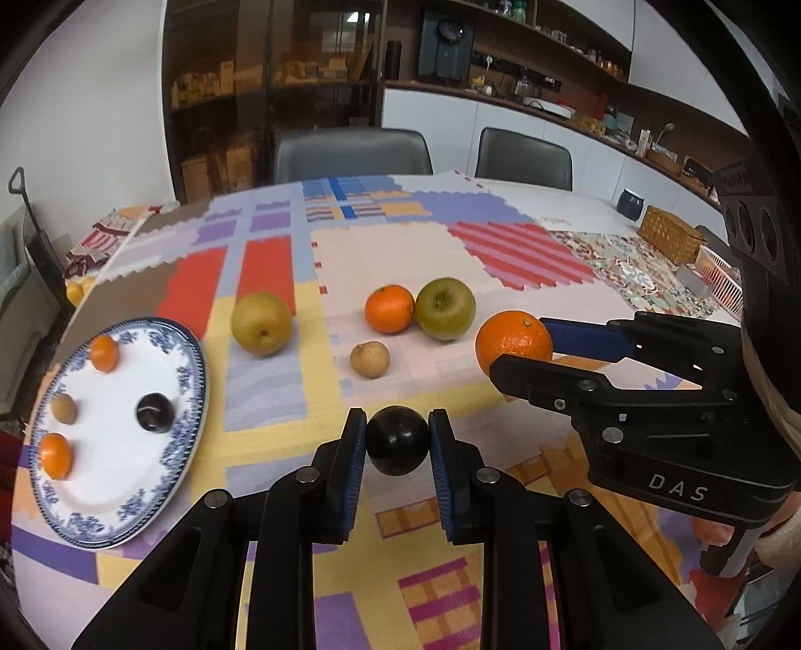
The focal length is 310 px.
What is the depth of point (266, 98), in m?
0.79
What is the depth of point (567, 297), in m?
0.33
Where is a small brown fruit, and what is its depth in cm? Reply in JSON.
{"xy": [369, 359], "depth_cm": 21.1}
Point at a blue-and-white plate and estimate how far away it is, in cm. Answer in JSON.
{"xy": [165, 480], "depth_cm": 13.4}
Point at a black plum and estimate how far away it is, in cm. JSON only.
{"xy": [397, 441], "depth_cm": 11.0}
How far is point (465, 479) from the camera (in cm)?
8.1
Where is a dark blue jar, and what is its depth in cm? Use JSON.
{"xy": [631, 202], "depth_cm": 69.1}
